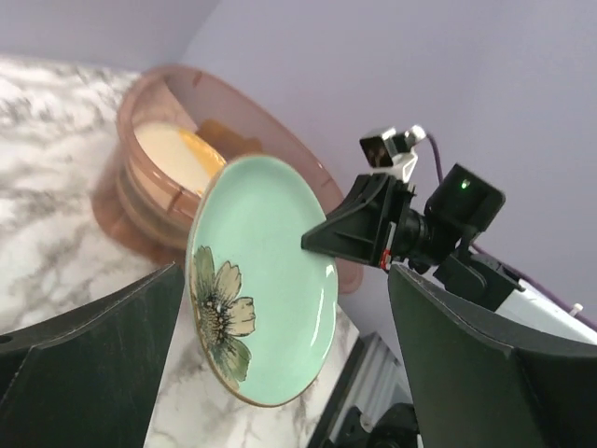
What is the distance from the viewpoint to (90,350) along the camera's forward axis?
86 mm

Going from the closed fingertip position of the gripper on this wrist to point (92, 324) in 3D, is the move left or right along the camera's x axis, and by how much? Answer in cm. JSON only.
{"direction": "left", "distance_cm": 4.4}

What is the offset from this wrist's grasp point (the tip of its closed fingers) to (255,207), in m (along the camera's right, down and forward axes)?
(-0.031, -0.036, 0.146)

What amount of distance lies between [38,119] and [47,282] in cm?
25.6

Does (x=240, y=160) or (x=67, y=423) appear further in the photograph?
(x=240, y=160)

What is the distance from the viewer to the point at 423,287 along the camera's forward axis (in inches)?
4.56

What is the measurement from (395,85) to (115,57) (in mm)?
524

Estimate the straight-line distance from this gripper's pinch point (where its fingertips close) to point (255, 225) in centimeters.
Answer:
15.1

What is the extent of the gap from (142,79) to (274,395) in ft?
1.311

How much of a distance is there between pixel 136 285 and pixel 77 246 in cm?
38.7

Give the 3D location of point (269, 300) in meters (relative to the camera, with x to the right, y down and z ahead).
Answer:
(-0.026, 0.059, 0.300)

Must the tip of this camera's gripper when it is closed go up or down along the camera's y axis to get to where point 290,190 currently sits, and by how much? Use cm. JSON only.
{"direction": "up", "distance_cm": 5.3}

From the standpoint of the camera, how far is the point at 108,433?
93 mm

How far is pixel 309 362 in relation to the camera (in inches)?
12.24

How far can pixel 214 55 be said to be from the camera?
77.9 cm

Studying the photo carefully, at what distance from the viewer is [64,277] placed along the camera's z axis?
0.410 m

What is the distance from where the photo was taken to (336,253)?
368mm

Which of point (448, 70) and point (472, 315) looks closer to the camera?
point (472, 315)

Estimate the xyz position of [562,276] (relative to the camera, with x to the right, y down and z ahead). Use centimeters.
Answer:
(46.0, 8.5, 63.5)

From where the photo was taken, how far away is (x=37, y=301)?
37.6cm

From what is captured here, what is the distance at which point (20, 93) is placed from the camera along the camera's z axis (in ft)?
1.666

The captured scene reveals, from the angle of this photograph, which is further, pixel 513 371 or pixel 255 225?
pixel 255 225

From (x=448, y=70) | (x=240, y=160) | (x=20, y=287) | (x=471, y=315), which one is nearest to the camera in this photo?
(x=471, y=315)

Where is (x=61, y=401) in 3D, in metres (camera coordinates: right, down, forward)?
(-0.050, 0.036, 0.075)

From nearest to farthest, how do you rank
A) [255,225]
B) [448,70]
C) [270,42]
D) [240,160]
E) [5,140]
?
[240,160]
[255,225]
[5,140]
[448,70]
[270,42]

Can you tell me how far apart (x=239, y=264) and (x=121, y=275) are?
0.263 meters

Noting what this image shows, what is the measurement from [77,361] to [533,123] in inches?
27.03
